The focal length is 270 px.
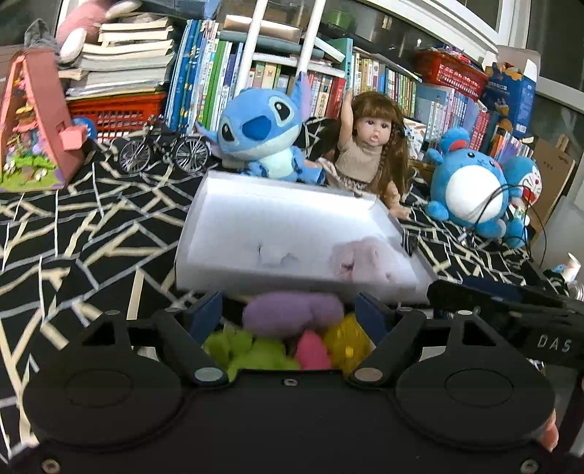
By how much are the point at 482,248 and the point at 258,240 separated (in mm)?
487

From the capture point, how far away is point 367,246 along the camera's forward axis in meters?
0.304

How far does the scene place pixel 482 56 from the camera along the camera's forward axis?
25.32 inches

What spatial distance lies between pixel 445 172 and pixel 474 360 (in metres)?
0.600

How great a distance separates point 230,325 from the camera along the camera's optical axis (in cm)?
22.8

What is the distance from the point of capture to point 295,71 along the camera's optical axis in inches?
20.46

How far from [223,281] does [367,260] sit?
154 millimetres

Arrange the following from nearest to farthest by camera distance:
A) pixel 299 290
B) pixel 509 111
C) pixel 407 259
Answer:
pixel 299 290, pixel 407 259, pixel 509 111

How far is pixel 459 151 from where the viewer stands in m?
0.545

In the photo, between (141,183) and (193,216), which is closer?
(193,216)

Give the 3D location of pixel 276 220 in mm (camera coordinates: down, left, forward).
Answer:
(-15, 19, 394)

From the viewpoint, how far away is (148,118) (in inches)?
16.99

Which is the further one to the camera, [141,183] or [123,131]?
[123,131]

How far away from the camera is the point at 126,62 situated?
35.8 cm

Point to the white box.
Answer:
[204, 262]

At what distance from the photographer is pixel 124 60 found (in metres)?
0.356

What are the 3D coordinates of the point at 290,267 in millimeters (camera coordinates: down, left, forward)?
(41, -1, 301)

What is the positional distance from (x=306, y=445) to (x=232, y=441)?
0.53 inches
